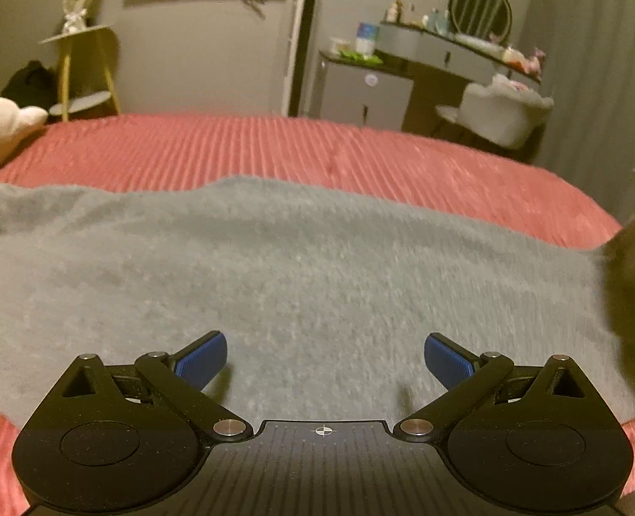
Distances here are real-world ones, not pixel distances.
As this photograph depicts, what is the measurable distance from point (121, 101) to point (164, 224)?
191.4 cm

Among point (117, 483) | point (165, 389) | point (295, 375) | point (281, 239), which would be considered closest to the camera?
point (117, 483)

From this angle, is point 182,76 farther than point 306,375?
Yes

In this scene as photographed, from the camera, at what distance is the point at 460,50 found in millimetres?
1207

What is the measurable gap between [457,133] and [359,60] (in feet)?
2.101

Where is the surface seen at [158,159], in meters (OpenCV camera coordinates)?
(-0.214, -0.133, 0.380)

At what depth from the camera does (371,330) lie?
0.203 meters

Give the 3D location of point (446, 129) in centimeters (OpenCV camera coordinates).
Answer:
(69.2, -69.3, 153.8)

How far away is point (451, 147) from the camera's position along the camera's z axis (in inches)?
23.59

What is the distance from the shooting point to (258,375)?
0.175 meters

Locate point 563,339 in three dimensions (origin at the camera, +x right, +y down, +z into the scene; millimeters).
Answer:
(228, 76, 226)

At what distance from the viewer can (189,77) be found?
156.0cm

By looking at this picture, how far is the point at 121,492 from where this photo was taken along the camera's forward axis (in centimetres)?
3.8

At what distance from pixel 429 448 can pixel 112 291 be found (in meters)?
0.219

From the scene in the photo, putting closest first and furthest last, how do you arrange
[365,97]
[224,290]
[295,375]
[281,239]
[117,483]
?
[117,483]
[295,375]
[224,290]
[281,239]
[365,97]

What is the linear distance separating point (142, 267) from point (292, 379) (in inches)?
5.39

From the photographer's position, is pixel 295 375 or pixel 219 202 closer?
pixel 295 375

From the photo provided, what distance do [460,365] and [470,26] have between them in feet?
6.883

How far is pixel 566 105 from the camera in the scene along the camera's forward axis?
1127 millimetres

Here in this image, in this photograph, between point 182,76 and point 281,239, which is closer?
point 281,239

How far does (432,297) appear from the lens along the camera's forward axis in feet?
0.734

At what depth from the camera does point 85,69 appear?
4.152 feet

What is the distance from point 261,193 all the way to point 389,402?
0.679ft
